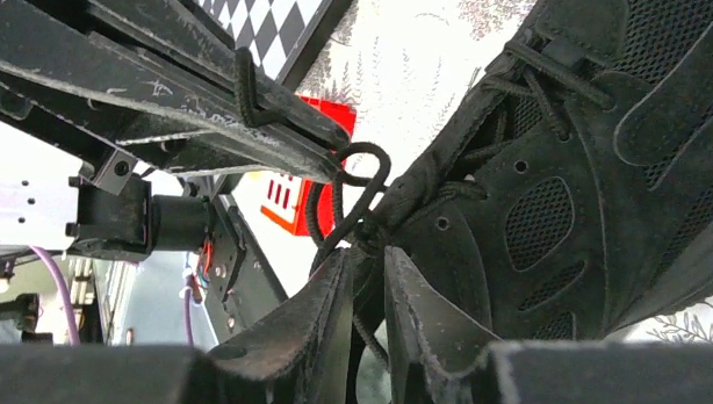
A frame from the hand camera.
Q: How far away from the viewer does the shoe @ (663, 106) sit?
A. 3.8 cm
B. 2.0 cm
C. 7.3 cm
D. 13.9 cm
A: D.
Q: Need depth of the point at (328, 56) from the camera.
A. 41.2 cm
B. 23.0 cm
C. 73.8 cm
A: A.
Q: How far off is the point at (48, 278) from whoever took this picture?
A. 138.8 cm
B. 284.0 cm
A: A.
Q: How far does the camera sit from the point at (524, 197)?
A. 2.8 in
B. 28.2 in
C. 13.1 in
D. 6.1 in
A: D.
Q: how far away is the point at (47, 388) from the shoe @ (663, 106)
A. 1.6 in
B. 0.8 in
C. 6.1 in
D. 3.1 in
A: C.
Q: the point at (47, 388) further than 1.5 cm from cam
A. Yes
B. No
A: A.
